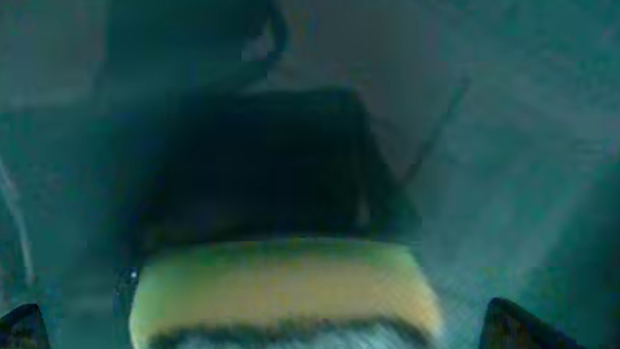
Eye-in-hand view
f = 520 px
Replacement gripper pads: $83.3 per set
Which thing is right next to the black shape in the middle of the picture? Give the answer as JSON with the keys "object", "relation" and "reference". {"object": "yellowish block", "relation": "next to", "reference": "black shape"}
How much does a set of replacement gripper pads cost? $83.3 per set
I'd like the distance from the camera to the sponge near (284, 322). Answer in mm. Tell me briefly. Measured from the camera, the sponge near (284, 322) is 85mm away.
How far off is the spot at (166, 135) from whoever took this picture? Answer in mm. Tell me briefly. In this image, the depth of the spot at (166, 135) is roughly 93mm.
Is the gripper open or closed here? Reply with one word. Open
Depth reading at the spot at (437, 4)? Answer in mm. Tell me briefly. The spot at (437, 4) lies at roughly 95mm from the camera.
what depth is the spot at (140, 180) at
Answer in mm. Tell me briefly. Relative to the camera, the spot at (140, 180) sits at a depth of 94mm.
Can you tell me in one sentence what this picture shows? A blurry, teal-tinted close view shows a yellowish, sponge-like block beside a dark black shape, with dark gripper tips at the lower corners.
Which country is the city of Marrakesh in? Marrakesh is in Morocco.
